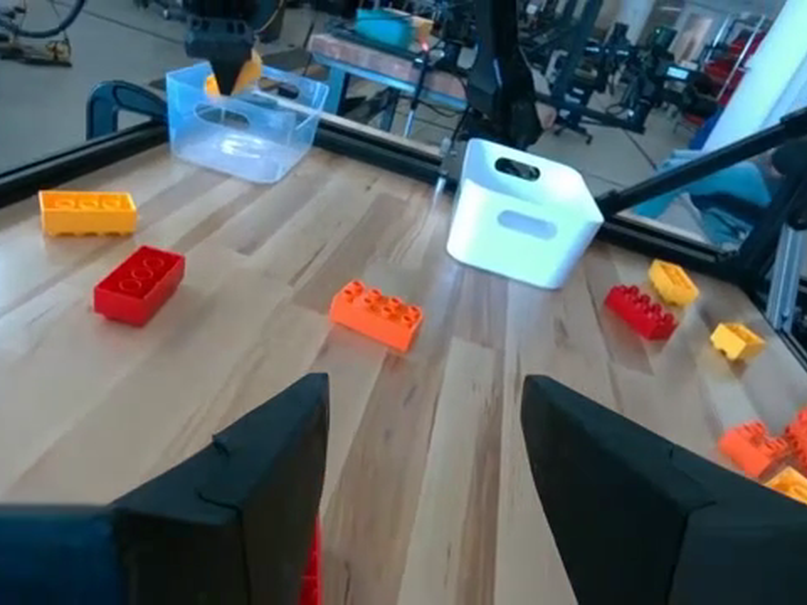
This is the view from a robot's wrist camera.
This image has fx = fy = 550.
**For a vector drawn from the orange block seen at (x=748, y=446) to the small orange rectangular plastic brick seen at (x=369, y=311) in image coordinates, does its horizontal component point left or right?**
Left

**To crop the orange block seen at (x=748, y=446) out of the photo while keeping the small orange rectangular plastic brick seen at (x=369, y=311), which edge should you trim from: bottom or top?**
Bottom

**Sweeping your eyes across the image from left to right, which do you reach first, the small orange rectangular plastic brick seen at (x=369, y=311) or the orange block seen at (x=748, y=446)?**
The small orange rectangular plastic brick

**If the photo were rotated 360 degrees, which side would the red block seen at (x=137, y=288) end up on, left or right?**
Left

